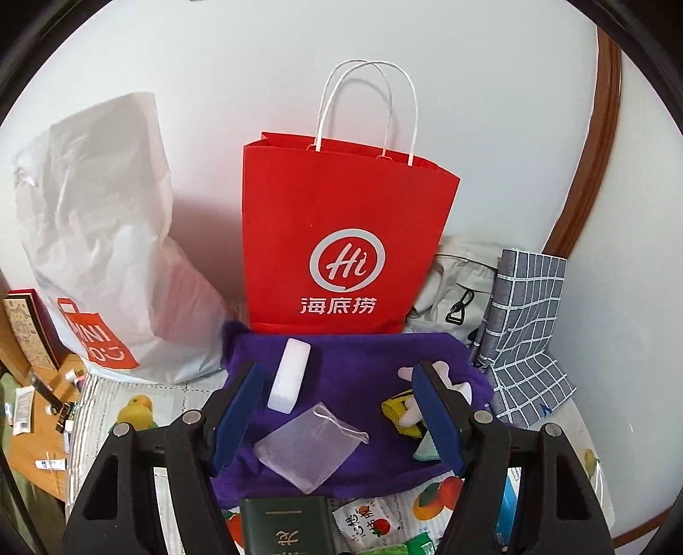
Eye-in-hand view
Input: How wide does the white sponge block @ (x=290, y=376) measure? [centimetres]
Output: 3 cm, roughly.
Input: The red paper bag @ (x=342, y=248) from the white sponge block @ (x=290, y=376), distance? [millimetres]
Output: It's about 150 mm.
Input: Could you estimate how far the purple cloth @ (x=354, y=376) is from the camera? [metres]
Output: It's about 0.35 m away.
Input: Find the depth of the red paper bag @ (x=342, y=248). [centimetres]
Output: 27 cm or so.
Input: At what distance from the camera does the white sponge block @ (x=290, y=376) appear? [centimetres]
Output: I'd estimate 28 cm.
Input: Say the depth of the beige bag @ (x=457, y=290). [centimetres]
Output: 38 cm from the camera.
